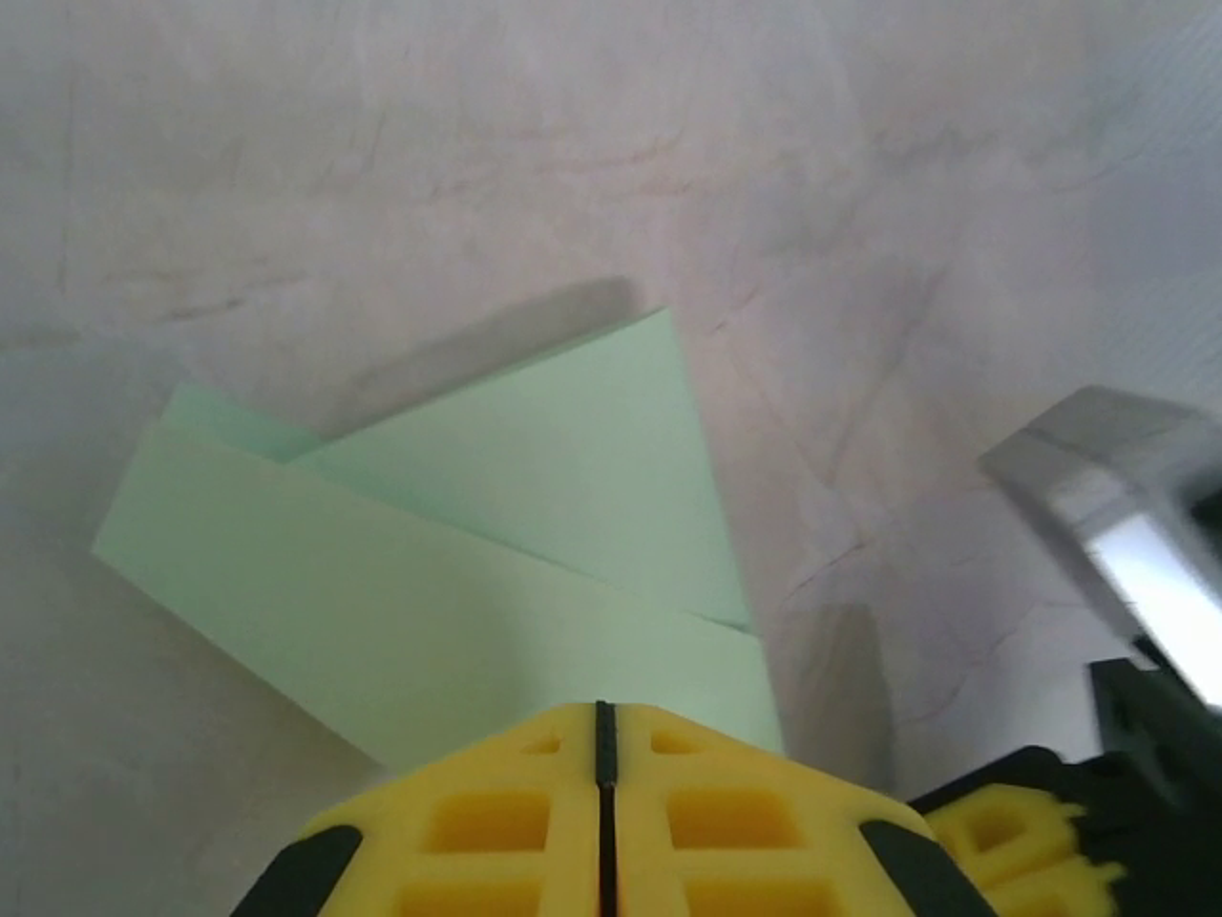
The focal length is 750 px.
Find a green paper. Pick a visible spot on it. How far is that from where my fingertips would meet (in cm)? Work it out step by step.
Where the fingertips would meet: pixel (606, 744), depth: about 9.3 cm
Green paper: pixel (413, 631), depth: about 9.2 cm
Forward = object depth - fingertip depth = 9.2 - 9.3 = -0.1 cm
Right of the fingertips: about -2.4 cm
Down from the fingertips: about -1.4 cm
Distance = sqrt(forward^2 + right^2 + down^2) = sqrt((-0.1)^2 + (-2.4)^2 + (-1.4)^2) = 2.8 cm
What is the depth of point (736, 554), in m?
0.133
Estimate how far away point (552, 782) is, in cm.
7.0
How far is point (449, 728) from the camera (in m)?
0.096
